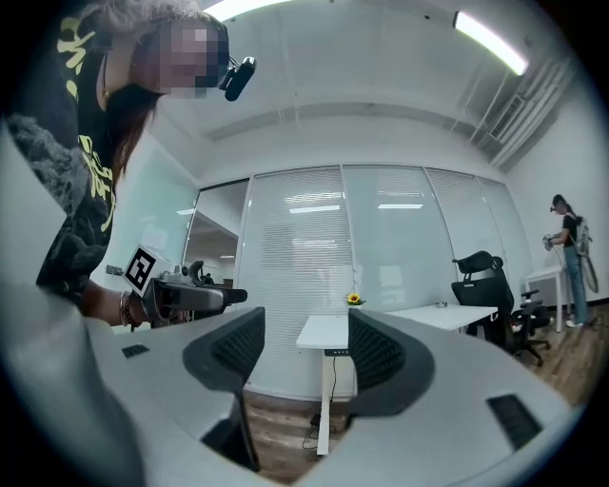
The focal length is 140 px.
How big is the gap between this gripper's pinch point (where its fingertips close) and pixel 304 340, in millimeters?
628

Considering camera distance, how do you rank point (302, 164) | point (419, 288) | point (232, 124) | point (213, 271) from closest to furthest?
point (419, 288), point (213, 271), point (302, 164), point (232, 124)

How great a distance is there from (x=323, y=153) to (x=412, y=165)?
46.67 inches

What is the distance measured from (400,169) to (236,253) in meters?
2.16

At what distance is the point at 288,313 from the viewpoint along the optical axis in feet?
3.84

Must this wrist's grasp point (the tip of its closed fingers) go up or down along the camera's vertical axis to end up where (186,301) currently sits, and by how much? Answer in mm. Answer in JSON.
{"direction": "down", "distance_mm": 26}

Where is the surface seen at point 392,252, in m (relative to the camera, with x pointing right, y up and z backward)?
(0.819, -0.115, -1.220)

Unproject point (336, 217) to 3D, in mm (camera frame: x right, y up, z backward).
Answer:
(311, 230, -1400)

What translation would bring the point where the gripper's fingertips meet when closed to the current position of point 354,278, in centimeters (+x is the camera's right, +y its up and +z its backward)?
(43.5, -27.7, -107.8)

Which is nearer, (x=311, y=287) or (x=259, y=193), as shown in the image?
(x=311, y=287)

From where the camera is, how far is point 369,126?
1797mm

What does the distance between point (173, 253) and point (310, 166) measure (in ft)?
6.62

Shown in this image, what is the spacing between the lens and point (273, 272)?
130.6 centimetres

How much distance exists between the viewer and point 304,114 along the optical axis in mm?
1981

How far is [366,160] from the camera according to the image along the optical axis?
5.188ft

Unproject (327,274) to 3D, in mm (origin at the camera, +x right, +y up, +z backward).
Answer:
(200, -302, -1237)

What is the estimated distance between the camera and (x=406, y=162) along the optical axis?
149.1 cm

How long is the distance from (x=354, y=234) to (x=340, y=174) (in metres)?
0.76

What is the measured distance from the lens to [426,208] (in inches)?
50.99

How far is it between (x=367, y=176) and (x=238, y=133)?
246.6 cm

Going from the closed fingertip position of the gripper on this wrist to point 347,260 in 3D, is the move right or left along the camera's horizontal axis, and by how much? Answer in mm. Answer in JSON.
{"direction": "right", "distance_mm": 391}

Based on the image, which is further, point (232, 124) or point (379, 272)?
point (232, 124)

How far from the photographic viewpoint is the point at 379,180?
4.848 feet

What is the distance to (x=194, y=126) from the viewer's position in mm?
1730

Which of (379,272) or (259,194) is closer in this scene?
(379,272)

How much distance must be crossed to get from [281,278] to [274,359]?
0.75 meters

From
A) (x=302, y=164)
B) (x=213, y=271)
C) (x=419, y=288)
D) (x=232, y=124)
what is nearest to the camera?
(x=419, y=288)
